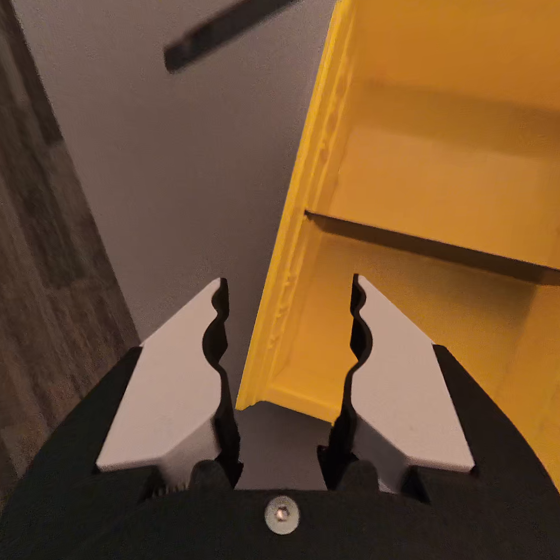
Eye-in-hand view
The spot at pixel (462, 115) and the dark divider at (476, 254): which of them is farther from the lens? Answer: the spot at pixel (462, 115)
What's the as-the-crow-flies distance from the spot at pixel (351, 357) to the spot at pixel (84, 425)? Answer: ~0.234m
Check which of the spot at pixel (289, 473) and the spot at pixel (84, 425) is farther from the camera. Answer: the spot at pixel (289, 473)
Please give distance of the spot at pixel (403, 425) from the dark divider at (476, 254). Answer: ~0.176m
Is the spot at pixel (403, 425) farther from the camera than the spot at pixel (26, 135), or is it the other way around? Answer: the spot at pixel (26, 135)
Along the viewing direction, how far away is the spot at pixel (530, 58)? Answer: ~0.206m
